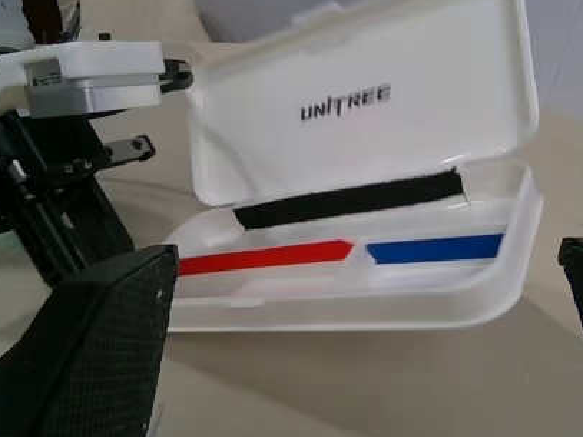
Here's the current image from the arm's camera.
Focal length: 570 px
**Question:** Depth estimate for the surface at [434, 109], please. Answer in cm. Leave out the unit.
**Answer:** 27.4

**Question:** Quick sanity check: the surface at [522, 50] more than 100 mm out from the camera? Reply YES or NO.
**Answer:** YES

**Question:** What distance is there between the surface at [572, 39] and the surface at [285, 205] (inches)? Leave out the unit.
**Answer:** 20.1

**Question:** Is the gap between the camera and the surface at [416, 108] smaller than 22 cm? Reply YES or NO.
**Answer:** NO

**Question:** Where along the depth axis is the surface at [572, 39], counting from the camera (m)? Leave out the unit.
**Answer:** 0.644

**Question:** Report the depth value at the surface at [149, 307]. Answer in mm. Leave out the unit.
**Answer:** 87

